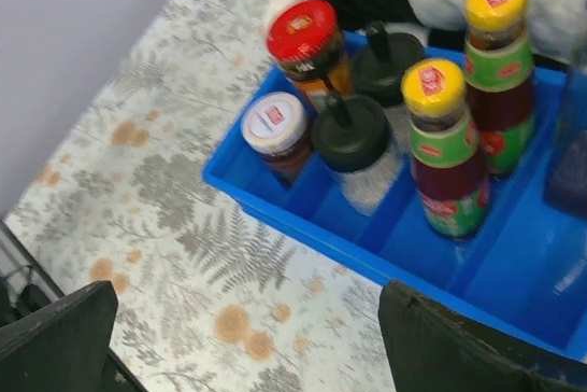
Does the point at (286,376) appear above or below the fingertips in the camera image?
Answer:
below
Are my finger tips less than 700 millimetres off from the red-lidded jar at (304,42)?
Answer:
yep
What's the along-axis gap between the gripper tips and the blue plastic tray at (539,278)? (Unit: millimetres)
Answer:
126 millimetres
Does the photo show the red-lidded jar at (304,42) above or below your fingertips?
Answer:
above
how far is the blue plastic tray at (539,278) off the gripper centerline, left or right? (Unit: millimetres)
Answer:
right by 234 millimetres
